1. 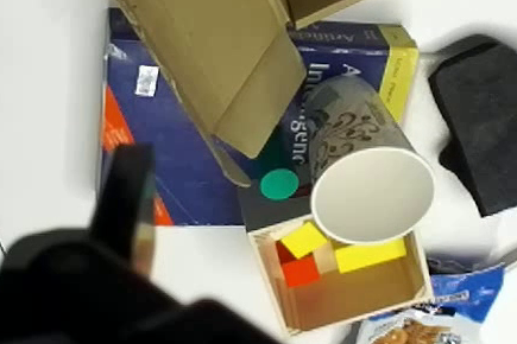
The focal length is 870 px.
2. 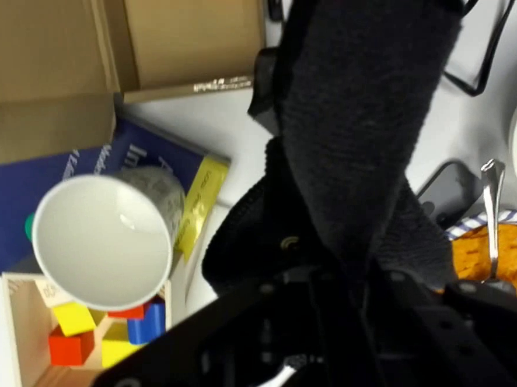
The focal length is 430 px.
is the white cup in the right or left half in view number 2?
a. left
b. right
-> a.
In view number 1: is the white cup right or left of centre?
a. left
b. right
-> b.
